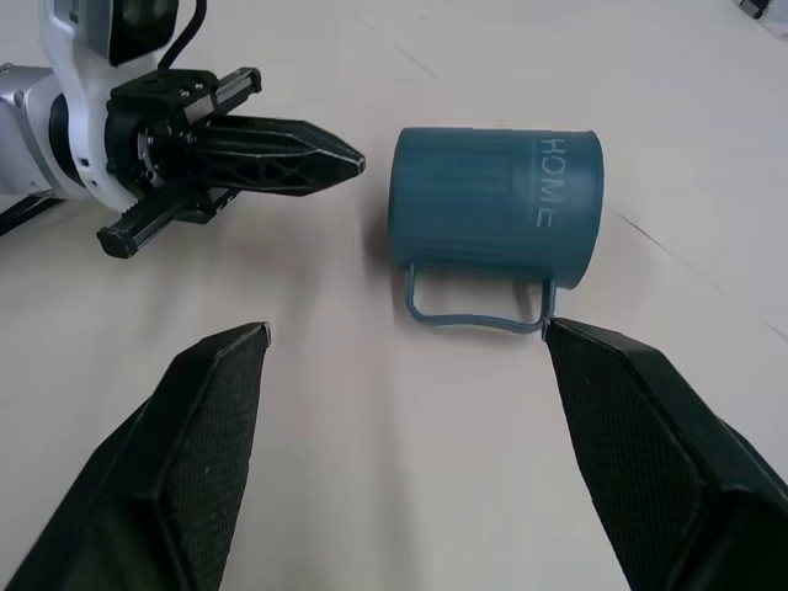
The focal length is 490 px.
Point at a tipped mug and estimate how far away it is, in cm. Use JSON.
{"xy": [495, 197], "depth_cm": 21.5}
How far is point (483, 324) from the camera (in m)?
0.24
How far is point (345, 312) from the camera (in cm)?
25.8
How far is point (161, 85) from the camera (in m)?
0.20
